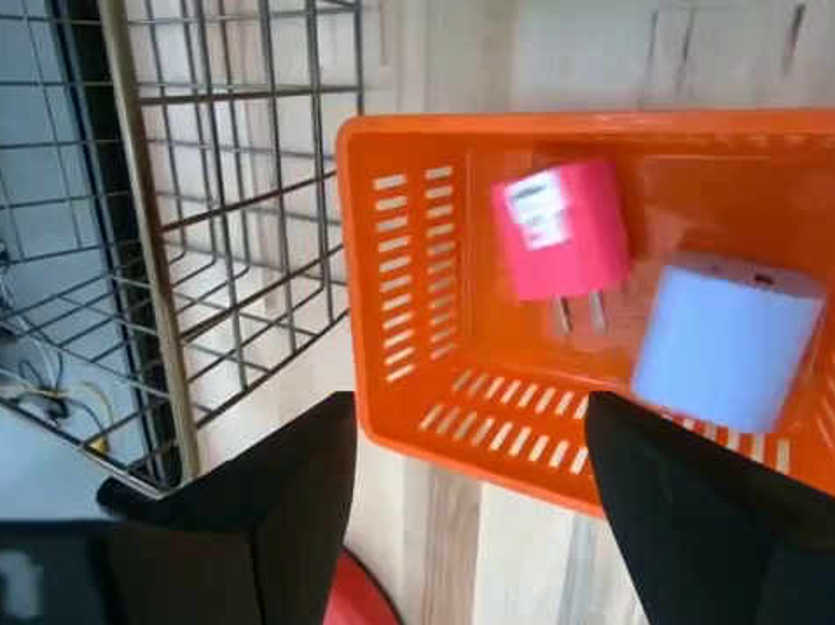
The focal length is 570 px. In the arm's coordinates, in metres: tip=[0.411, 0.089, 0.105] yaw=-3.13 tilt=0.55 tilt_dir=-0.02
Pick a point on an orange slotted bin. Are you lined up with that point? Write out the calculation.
Orange slotted bin: pixel (421, 262)
Spot straight below the gripper: (617, 287)
Offset right in the image ≈ -0.065 m
Offset up in the image ≈ 0.006 m
Image right, in the arm's axes = (cos(yaw), sin(yaw)) = (cos(-3.13), sin(-3.13)) = (-1.000, -0.012)
Image up, in the arm's axes = (-sin(yaw), cos(yaw)) = (0.012, -1.000)
Move = offset right × image right + offset up × image up = -0.065 × (-1.000, -0.012) + 0.006 × (0.012, -1.000) = (0.065, -0.005) m
New position = tip + move = (0.411, 0.089) + (0.065, -0.005) = (0.476, 0.084) m
Distance to move = √(0.065² + (-0.005)²) = 0.065 m
Lined up (within 0.02 m)? 0.065 ≥ 0.02, so no
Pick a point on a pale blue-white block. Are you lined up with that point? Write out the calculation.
Pale blue-white block: pixel (727, 341)
Spot straight below the gripper: (617, 287)
Offset right in the image ≈ 0.038 m
Offset up in the image ≈ -0.003 m
Image right, in the arm's axes = (cos(yaw), sin(yaw)) = (cos(-3.13), sin(-3.13)) = (-1.000, -0.012)
Image up, in the arm's axes = (-sin(yaw), cos(yaw)) = (0.012, -1.000)
Move = offset right × image right + offset up × image up = 0.038 × (-1.000, -0.012) + (-0.003) × (0.012, -1.000) = (-0.038, 0.003) m
New position = tip + move = (0.411, 0.089) + (-0.038, 0.003) = (0.373, 0.092) m
Distance to move = √((-0.038)² + 0.003²) = 0.038 m
Lined up (within 0.02 m)? 0.038 ≥ 0.02, so no
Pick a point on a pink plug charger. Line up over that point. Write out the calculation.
Pink plug charger: pixel (561, 236)
Spot straight below the gripper: (617, 287)
Offset right in the image ≈ -0.010 m
Offset up in the image ≈ 0.023 m
Image right, in the arm's axes = (cos(yaw), sin(yaw)) = (cos(-3.13), sin(-3.13)) = (-1.000, -0.012)
Image up, in the arm's axes = (-sin(yaw), cos(yaw)) = (0.012, -1.000)
Move = offset right × image right + offset up × image up = -0.010 × (-1.000, -0.012) + 0.023 × (0.012, -1.000) = (0.010, -0.023) m
New position = tip + move = (0.411, 0.089) + (0.010, -0.023) = (0.421, 0.066) m
Distance to move = √(0.010² + (-0.023)²) = 0.025 m
Lined up before moving (within 0.02 m)? 0.025 ≥ 0.02, so no
